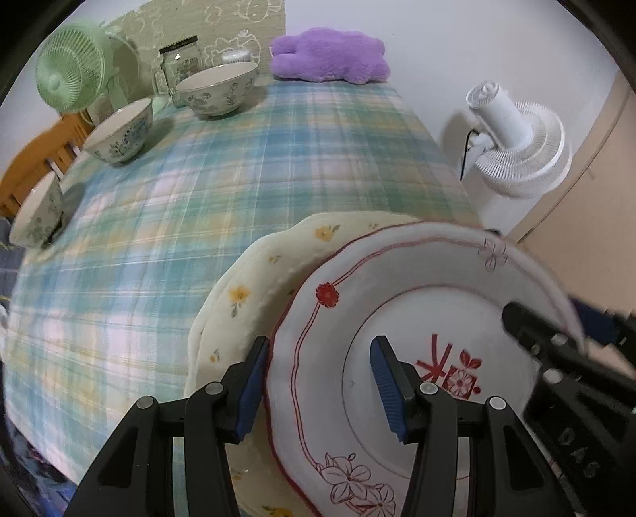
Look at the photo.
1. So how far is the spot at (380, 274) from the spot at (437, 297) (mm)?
39 mm
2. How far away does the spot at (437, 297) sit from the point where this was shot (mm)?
131 mm
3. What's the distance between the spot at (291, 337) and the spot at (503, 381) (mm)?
124 mm
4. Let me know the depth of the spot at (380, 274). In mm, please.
127 mm
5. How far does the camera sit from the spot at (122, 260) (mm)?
179 mm
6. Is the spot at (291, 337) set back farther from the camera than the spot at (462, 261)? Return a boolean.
False
